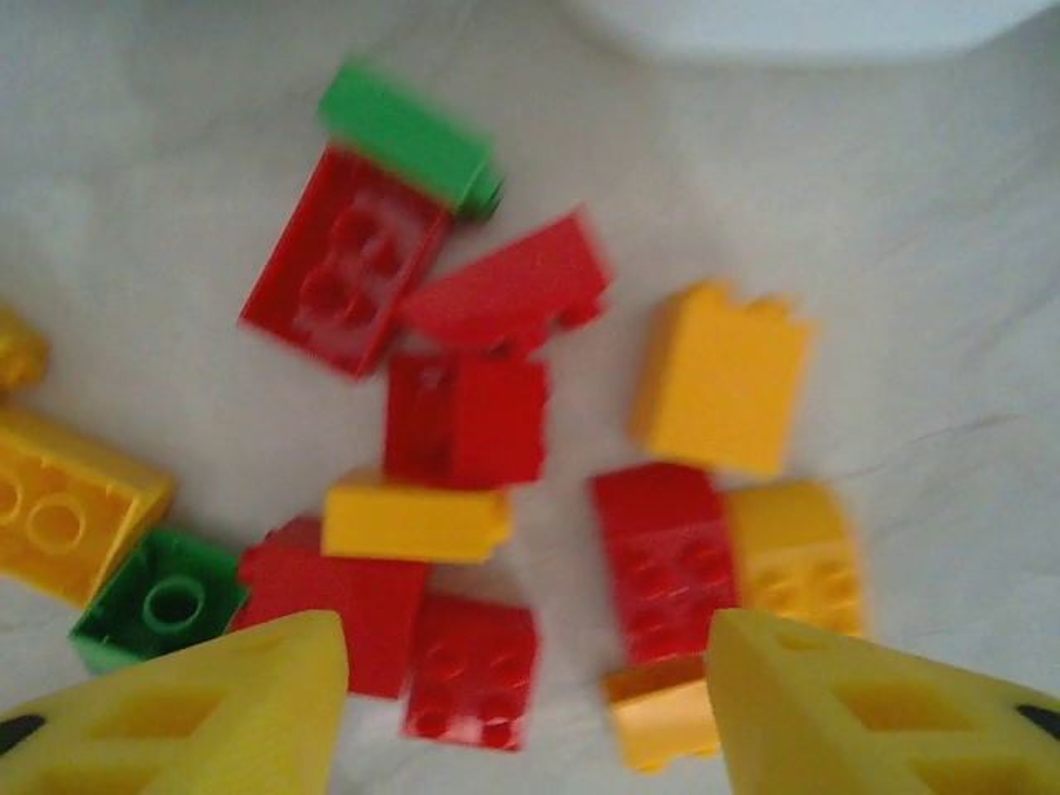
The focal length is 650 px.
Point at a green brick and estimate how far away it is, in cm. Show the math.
Pixel: (370, 115)
Edges: (328, 88), (499, 192)
Apparent span = √((499 − 328)² + (192 − 88)²) = 200 px
Physical span ≈ 4.4 cm
Distance = focal length × physical span ÷ apparent span = 650 × 4.4 ÷ 200 = 14.3 cm
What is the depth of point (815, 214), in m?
0.182
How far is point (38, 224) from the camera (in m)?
0.172
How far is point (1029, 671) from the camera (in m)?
0.192
